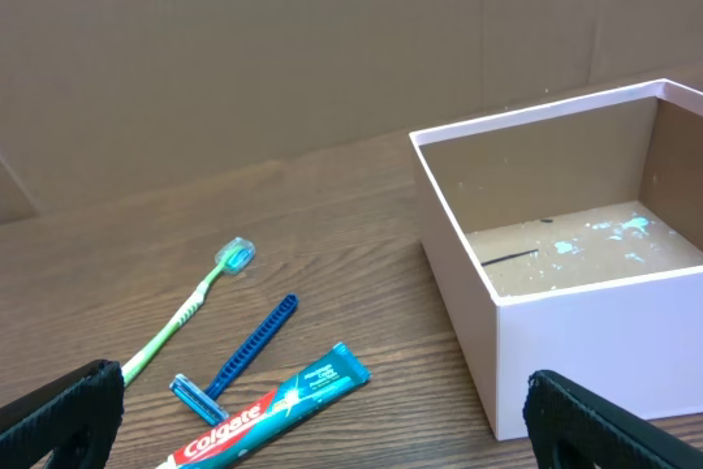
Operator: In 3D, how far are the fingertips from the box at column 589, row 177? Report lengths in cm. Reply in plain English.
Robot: From the end effector fingertips to the box it is 33.8 centimetres.
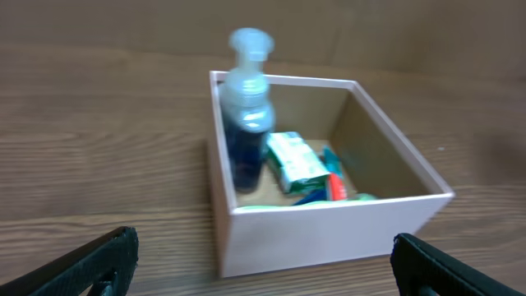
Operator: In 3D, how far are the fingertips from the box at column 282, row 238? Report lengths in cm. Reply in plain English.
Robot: From the end effector fingertips to the box at column 282, row 238 it is 11.9 centimetres.
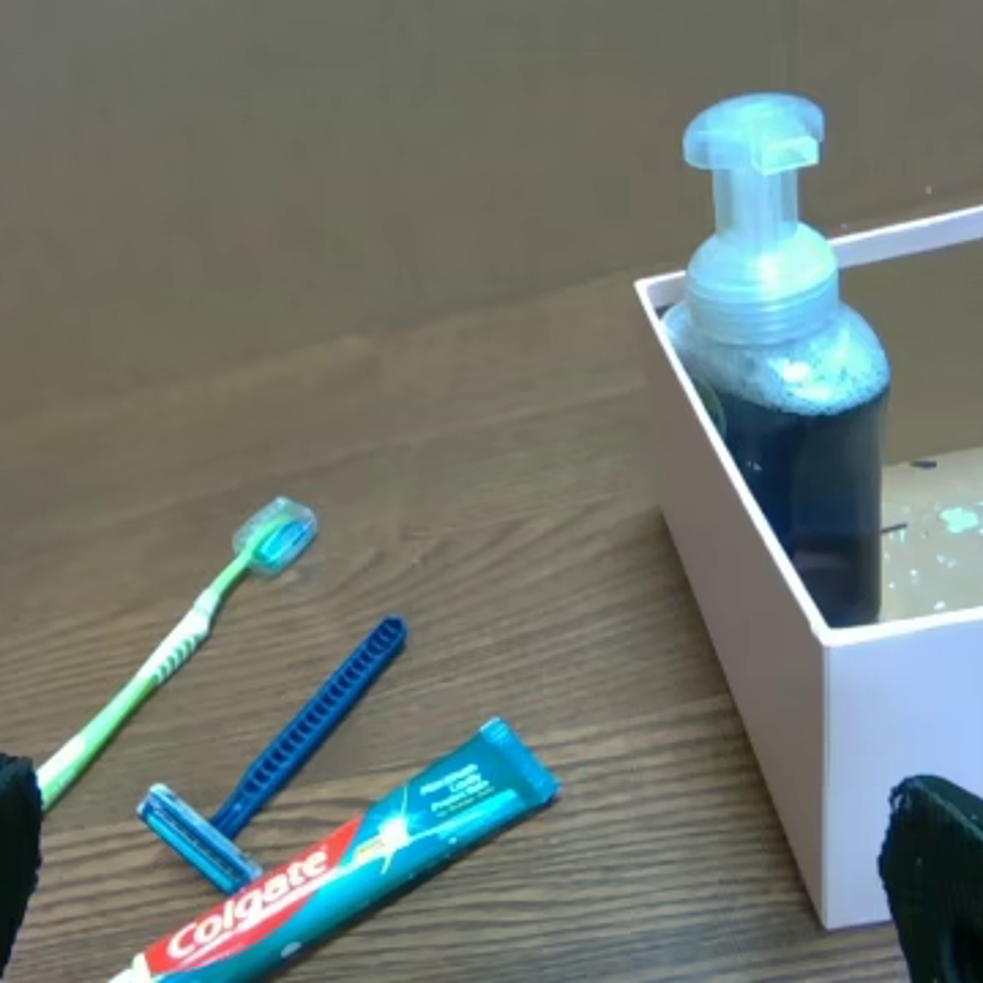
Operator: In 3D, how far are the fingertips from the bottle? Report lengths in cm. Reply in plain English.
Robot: From the end effector fingertips to the bottle it is 19.0 centimetres.
